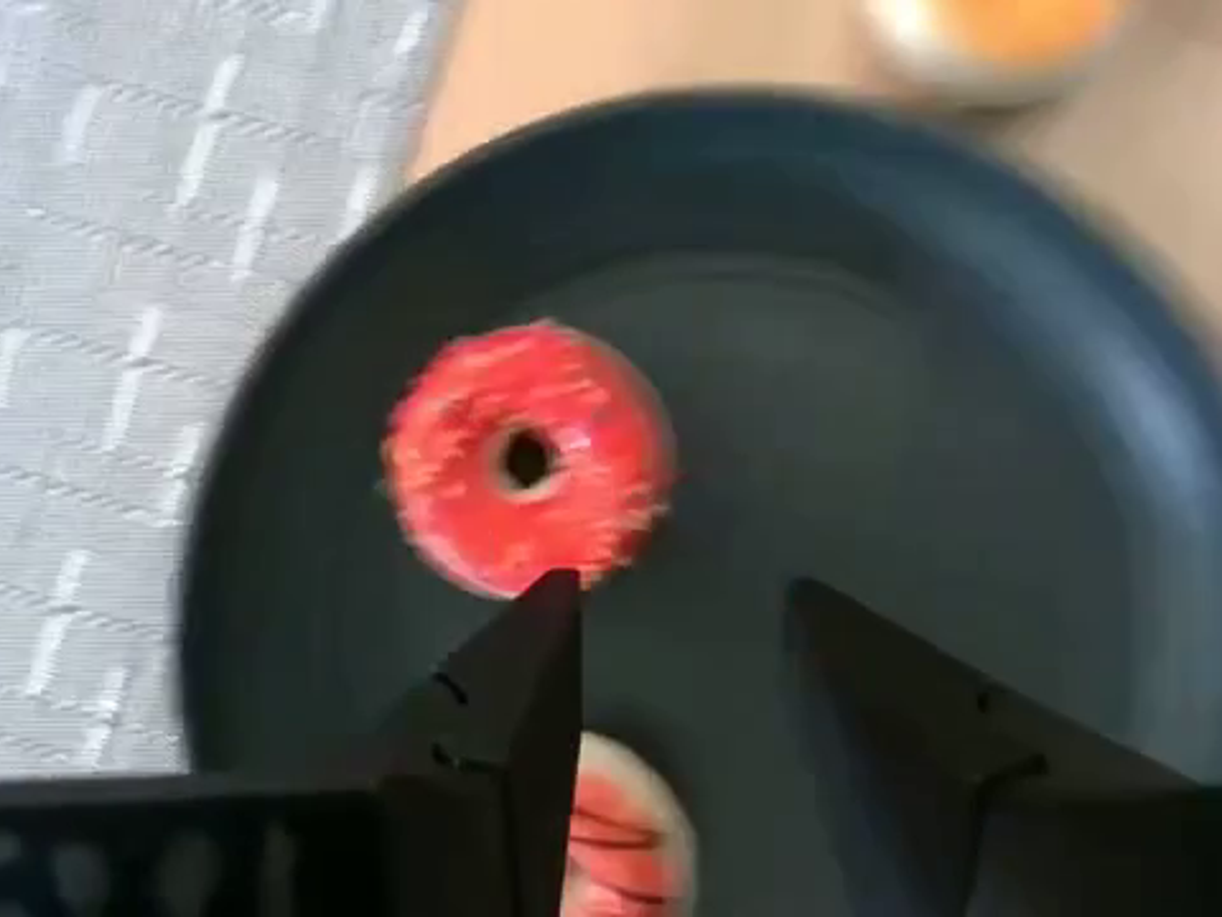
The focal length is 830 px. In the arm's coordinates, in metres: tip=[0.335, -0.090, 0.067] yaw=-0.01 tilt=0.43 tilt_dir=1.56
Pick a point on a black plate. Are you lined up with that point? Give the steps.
Black plate: at (1121, 434)
Where the gripper would land: (666, 579)
Error right in the picture: about 0.092 m
Error up in the picture: about 0.030 m
Picture right, in the arm's axes = (cos(yaw), sin(yaw)) = (cos(-0.01), sin(-0.01)) = (1.000, -0.010)
Picture up, in the arm's axes = (-sin(yaw), cos(yaw)) = (0.010, 1.000)
Move = error right * picture right + error up * picture up = 0.092 * (1.000, -0.010) + 0.030 * (0.010, 1.000) = (0.092, 0.029) m
Goal = tip + move = (0.335, -0.090) + (0.092, 0.029) = (0.427, -0.061) m
Length of the move = sqrt(0.092^2 + 0.029^2) = 0.096 m
Lined up (within 0.02 m)? 0.096 >= 0.02, so no
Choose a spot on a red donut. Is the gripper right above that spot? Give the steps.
Red donut: at (530, 459)
Where the gripper would land: (666, 579)
Error right in the picture: about -0.028 m
Error up in the picture: about 0.025 m
Picture right, in the arm's axes = (cos(yaw), sin(yaw)) = (cos(-0.01), sin(-0.01)) = (1.000, -0.010)
Picture up, in the arm's axes = (-sin(yaw), cos(yaw)) = (0.010, 1.000)
Move = error right * picture right + error up * picture up = -0.028 * (1.000, -0.010) + 0.025 * (0.010, 1.000) = (-0.028, 0.025) m
Goal = tip + move = (0.335, -0.090) + (-0.028, 0.025) = (0.307, -0.065) m
Length of the move = sqrt((-0.028)^2 + 0.025^2) = 0.038 m
Lined up (within 0.02 m)? 0.038 >= 0.02, so no
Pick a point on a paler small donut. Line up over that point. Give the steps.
Paler small donut: at (612, 818)
Where the gripper would land: (666, 579)
Error right in the picture: about -0.012 m
Error up in the picture: about -0.046 m
Picture right, in the arm's axes = (cos(yaw), sin(yaw)) = (cos(-0.01), sin(-0.01)) = (1.000, -0.010)
Picture up, in the arm's axes = (-sin(yaw), cos(yaw)) = (0.010, 1.000)
Move = error right * picture right + error up * picture up = -0.012 * (1.000, -0.010) + (-0.046) * (0.010, 1.000) = (-0.012, -0.046) m
Goal = tip + move = (0.335, -0.090) + (-0.012, -0.046) = (0.323, -0.136) m
Length of the move = sqrt((-0.012)^2 + (-0.046)^2) = 0.048 m
Lined up already (within 0.02 m)? 0.048 >= 0.02, so no
